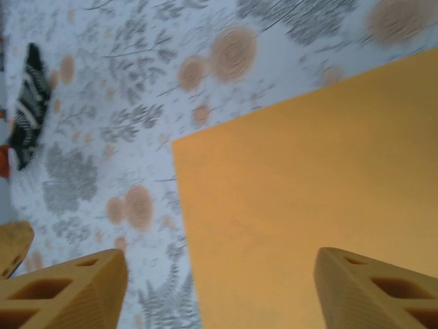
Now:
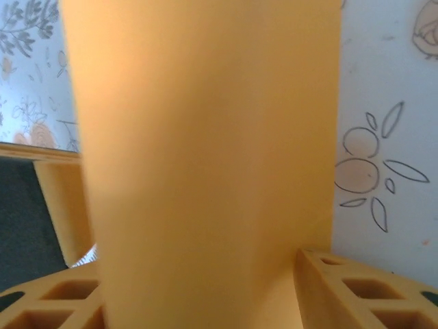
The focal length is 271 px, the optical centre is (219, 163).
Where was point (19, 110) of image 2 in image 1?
[115, 180]
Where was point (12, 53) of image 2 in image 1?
[115, 141]
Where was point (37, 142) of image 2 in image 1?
[132, 201]
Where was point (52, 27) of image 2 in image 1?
[155, 120]
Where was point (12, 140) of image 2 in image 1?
[105, 204]
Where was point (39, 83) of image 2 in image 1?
[139, 158]
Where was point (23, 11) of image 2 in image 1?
[130, 113]
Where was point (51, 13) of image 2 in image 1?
[156, 112]
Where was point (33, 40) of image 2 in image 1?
[138, 130]
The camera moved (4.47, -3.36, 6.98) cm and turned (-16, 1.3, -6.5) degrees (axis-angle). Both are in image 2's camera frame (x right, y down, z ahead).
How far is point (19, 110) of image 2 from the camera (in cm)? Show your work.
Match in image 1: (115, 180)
Lens distortion: small
Corrected for the turn = (115, 180) rotated by (16, -1.3, 6.5) degrees = (108, 90)
Parallax in x = 108 - 19 = 89 px
Pixels from centre = 108 - 219 = -111 px
Depth = (focal length * move right - pixels from centre * move ahead) / parallax = (271 * 4.47 - (-111) * 6.98) / 89 = (1211.37 - (-774.78)) / 89 = 1986.15 / 89 = 22.3 cm
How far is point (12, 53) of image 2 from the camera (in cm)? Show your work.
Match in image 1: (115, 141)
Lens distortion: small
Corrected for the turn = (115, 141) rotated by (16, -1.3, 6.5) degrees = (108, 47)
Parallax in x = 108 - 12 = 96 px
Pixels from centre = 108 - 219 = -111 px
Depth = (focal length * move right - pixels from centre * move ahead) / parallax = (271 * 4.47 - (-111) * 6.98) / 96 = (1211.37 - (-774.78)) / 96 = 1986.15 / 96 = 20.7 cm
